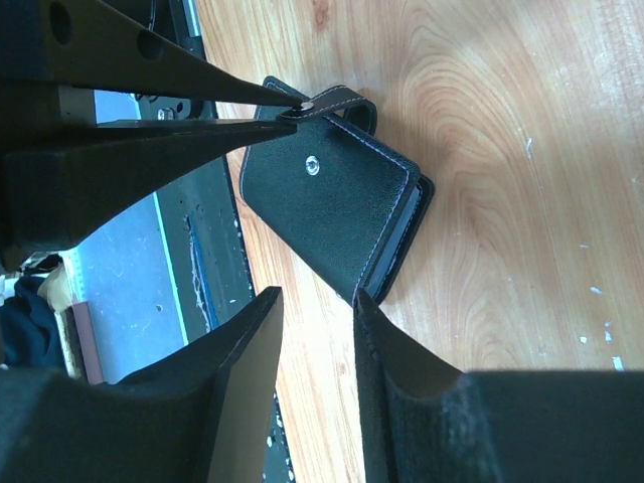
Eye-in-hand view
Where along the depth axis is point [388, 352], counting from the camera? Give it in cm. 9 centimetres
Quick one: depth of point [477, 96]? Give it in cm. 16 centimetres
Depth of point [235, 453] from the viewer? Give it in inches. 3 inches
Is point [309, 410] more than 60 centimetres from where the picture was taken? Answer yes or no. no
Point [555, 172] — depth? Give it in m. 0.14 metres
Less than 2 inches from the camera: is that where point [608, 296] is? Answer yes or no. no
